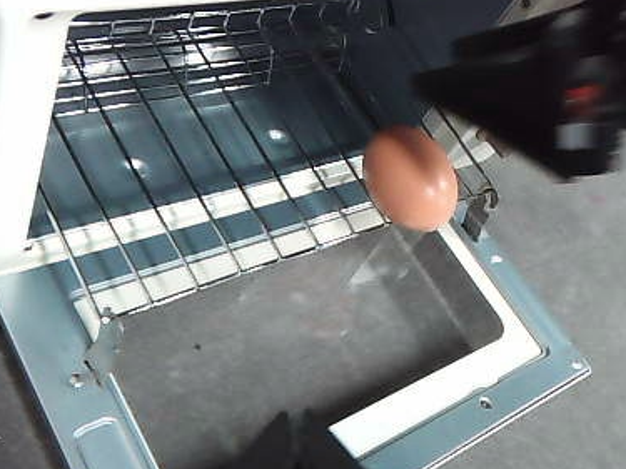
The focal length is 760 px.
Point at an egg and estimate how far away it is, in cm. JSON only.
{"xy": [411, 176], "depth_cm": 38.5}
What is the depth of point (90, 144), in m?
0.43
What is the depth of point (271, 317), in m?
0.43
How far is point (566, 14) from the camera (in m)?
0.35
